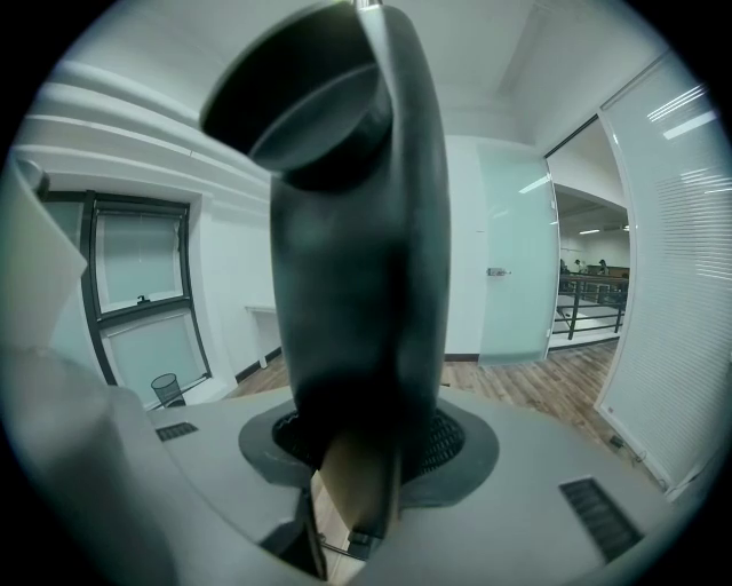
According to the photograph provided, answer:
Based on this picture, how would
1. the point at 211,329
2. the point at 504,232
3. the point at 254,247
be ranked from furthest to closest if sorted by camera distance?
the point at 254,247, the point at 504,232, the point at 211,329

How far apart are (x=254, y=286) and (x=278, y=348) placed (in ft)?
2.88

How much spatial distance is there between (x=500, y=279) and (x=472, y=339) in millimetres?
701

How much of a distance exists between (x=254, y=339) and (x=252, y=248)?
1011 mm

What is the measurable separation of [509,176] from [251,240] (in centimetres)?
290.2

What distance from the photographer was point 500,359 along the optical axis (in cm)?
161.8

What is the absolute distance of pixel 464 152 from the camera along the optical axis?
1.41m

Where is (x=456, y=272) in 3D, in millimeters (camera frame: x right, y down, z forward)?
(906, -199, 1647)

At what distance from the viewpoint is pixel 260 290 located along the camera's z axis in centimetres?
182.5

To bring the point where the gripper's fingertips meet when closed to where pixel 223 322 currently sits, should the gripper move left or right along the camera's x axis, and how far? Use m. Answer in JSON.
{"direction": "left", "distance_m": 1.353}

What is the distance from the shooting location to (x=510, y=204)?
54.21 inches

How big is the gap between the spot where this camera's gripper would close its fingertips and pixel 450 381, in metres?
1.76

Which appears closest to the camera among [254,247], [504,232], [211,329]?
[211,329]

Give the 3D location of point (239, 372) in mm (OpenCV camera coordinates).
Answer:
(-1343, 838, 1466)

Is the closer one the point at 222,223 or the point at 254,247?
the point at 222,223

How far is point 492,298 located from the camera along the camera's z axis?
62.12 inches

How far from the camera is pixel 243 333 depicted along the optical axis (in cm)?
156.3

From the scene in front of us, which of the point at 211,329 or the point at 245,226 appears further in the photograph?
the point at 245,226

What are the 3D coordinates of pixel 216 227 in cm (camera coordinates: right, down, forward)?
(-138.7, -59.8, 122.7)

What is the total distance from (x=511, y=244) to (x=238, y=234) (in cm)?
281.5

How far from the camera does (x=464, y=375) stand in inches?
59.55

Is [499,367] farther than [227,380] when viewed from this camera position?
Yes

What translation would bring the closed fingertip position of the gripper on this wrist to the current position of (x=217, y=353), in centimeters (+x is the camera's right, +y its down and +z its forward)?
(-136.6, 50.2, 113.0)

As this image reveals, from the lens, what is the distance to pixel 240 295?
1.56 m

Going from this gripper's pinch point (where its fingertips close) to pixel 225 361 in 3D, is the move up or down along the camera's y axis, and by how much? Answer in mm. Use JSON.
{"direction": "down", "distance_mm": 603}

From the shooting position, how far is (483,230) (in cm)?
150.8

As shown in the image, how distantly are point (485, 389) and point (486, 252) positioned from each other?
132.0 cm
